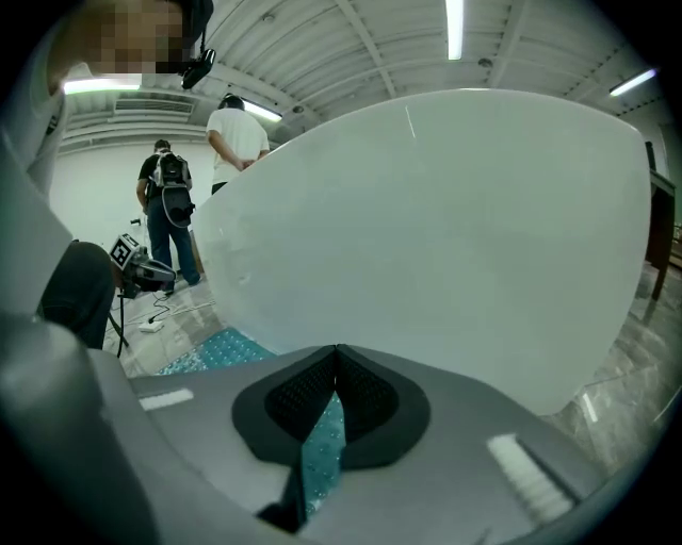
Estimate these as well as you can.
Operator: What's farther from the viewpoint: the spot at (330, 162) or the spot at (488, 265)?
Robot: The spot at (330, 162).
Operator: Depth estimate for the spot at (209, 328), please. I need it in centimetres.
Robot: Roughly 75.1 cm.
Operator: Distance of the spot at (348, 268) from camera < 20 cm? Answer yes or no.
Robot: No.
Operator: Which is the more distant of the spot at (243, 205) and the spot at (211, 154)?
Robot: The spot at (211, 154).
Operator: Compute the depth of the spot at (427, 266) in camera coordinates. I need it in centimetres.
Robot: Roughly 22.7 cm.
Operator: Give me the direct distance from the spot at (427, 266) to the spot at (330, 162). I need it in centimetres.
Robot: Roughly 23.5 cm.
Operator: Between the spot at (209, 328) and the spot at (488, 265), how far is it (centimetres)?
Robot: Roughly 116.3 cm.
